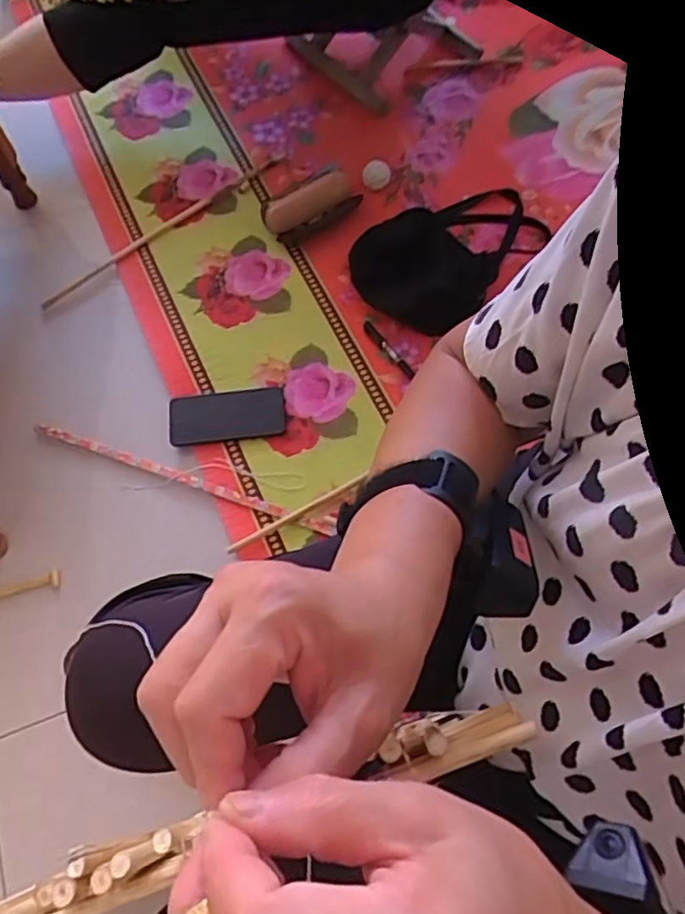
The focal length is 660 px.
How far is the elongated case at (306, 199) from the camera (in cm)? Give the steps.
Edge pixels: (265, 226), (349, 181)
Real span across the view ≈ 15.6 cm
Apparent span = √((349 - 265)² + (226 - 181)²) = 95 px
Depth = focal length · real span / apparent span = 660 · 15.6 / 95 = 108.4 cm
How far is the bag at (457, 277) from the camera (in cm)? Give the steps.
Edge pixels: (376, 309), (516, 190)
Real span across the view ≈ 28.9 cm
Apparent span = √((516 - 376)² + (309 - 190)²) = 184 px
Depth = focal length · real span / apparent span = 660 · 28.9 / 184 = 103.7 cm
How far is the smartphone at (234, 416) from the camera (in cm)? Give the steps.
Edge pixels: (168, 423), (286, 410)
Real span across the view ≈ 17.2 cm
Apparent span = √((286 - 168)² + (423 - 410)²) = 119 px
Depth = focal length · real span / apparent span = 660 · 17.2 / 119 = 95.4 cm
